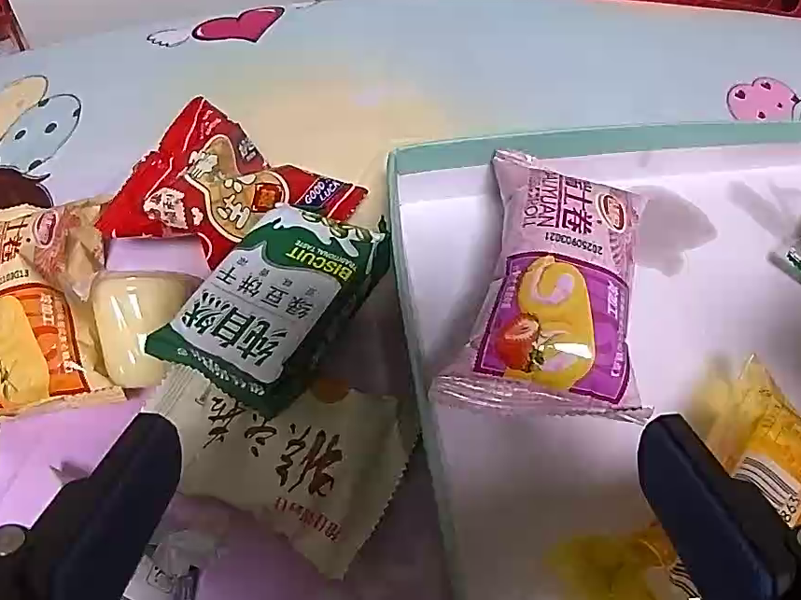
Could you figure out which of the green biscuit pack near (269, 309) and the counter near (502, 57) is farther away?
counter
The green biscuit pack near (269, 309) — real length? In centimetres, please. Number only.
6.7
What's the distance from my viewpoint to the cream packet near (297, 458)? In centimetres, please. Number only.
16.2
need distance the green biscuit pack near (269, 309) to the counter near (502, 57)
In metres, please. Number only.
0.210
